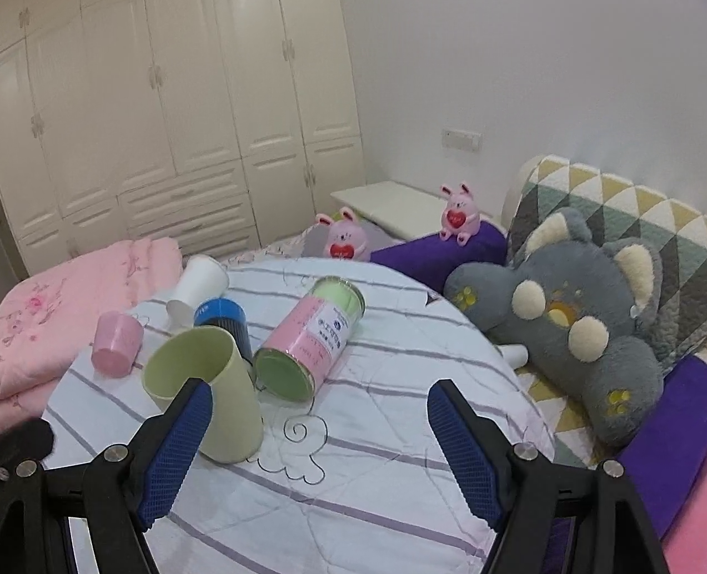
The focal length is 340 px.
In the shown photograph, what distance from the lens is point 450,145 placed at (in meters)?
1.384

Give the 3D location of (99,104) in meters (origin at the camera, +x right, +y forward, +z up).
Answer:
(-1.374, 1.307, 1.045)

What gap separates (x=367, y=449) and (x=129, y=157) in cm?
199.5

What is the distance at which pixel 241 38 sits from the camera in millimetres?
1510

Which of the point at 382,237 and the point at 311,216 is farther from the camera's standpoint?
the point at 311,216

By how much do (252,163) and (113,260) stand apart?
1031 mm

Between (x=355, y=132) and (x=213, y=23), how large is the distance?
1143 mm

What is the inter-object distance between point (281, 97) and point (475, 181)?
1.228 metres

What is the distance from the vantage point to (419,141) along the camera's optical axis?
5.167 feet

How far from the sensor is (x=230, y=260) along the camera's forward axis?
63.55 inches

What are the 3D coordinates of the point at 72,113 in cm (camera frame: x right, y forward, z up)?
(-153.0, 124.2, 100.2)

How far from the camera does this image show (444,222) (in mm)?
936

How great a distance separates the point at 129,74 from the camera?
1.318 m

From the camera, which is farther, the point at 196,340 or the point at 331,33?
the point at 331,33

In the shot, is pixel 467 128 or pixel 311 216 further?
pixel 311 216

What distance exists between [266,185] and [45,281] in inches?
53.59

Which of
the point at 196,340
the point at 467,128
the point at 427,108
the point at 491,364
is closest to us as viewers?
the point at 196,340

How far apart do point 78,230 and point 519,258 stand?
218.8 centimetres

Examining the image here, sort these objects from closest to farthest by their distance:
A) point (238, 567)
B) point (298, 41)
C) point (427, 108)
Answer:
point (238, 567) → point (427, 108) → point (298, 41)

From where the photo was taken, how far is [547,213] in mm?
811

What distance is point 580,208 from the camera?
0.719 meters

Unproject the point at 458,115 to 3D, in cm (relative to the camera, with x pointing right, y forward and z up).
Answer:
(45.3, 126.3, 71.3)

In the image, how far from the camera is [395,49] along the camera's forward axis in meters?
1.415
